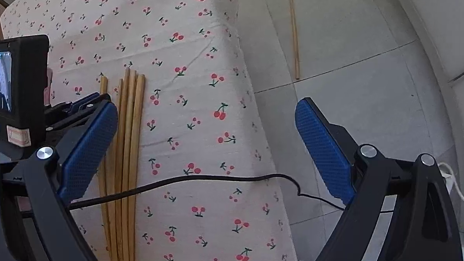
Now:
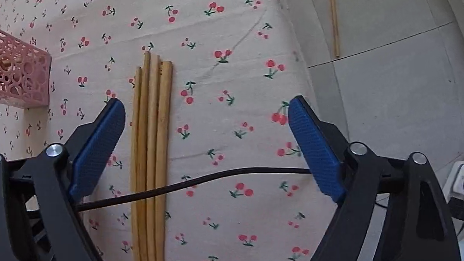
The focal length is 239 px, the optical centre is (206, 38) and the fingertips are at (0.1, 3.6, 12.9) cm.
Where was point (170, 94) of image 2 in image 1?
[142, 98]
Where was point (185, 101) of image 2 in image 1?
[153, 103]
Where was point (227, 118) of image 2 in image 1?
[182, 115]
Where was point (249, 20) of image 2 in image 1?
[200, 45]
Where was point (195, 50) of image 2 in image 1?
[161, 66]
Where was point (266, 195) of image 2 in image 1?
[211, 173]
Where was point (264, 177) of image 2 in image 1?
[208, 159]
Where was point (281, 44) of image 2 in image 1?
[223, 62]
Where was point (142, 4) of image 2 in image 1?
[125, 33]
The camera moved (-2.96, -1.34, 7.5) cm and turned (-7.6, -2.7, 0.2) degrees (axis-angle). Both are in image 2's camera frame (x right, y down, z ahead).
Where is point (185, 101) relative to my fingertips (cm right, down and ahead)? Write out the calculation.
Match in image 1: (153, 103)
Lens distortion: small
Corrected for the turn = (153, 103) rotated by (7.6, 2.7, -0.2) degrees = (166, 70)
Parallax in y = 70 - 101 = -31 px
Pixels from centre = 70 - 38 = 32 px
Depth = (focal length * move down - pixels from centre * move ahead) / parallax = (239 * (-1.34) - 32 * 7.5) / (-31) = (-320.26 - 240) / (-31) = -560.26 / (-31) = 18.1 cm
Right of the camera = (x - centre x) * depth / focal length = (185 - 206) * 18.1 / 239 = -1.6 cm
Down from the camera = (y - centre y) * depth / focal length = (101 - 38) * 18.1 / 239 = 4.8 cm
From the fingertips = (right, down, depth) - fingertips = (-1.6, 4.8, 18.1) - (0.1, 3.6, 12.9) = (-1.7, 1.2, 5.2) cm
Between the fingers? no
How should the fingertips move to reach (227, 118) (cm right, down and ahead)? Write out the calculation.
Match in image 1: (182, 115)
Lens distortion: small
Corrected for the turn = (182, 115) rotated by (7.6, 2.7, -0.2) degrees = (194, 81)
Parallax in y = 81 - 118 = -37 px
Pixels from centre = 81 - 38 = 43 px
Depth = (focal length * move down - pixels from centre * move ahead) / parallax = (239 * (-1.34) - 43 * 7.5) / (-37) = (-320.26 - 322.5) / (-37) = -642.76 / (-37) = 17.4 cm
Right of the camera: about 1.6 cm
Down from the camera: about 6.0 cm
From the fingertips = (right, down, depth) - fingertips = (1.6, 6.0, 17.4) - (0.1, 3.6, 12.9) = (1.5, 2.4, 4.5) cm
Between the fingers? no
